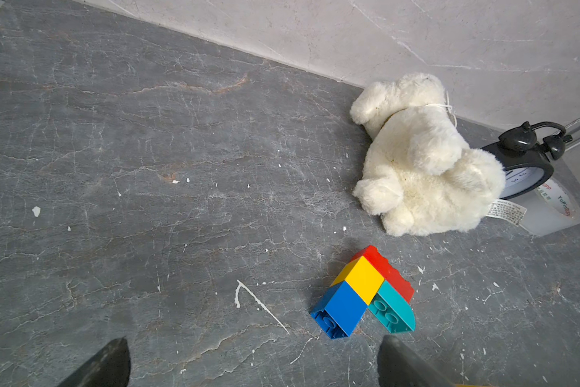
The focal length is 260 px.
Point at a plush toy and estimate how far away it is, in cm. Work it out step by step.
Location: (430, 183)
Endpoints: (362, 91), (465, 231)
Span in the image = √((465 − 362)² + (231 − 91)²) = 174 px
Real span ≈ 22.7 cm
Depth = focal length × real span ÷ span in the image = 260 × 22.7 ÷ 174 = 33.9 cm
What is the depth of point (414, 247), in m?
0.348
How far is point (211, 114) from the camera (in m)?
0.359
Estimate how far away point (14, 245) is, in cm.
22.6
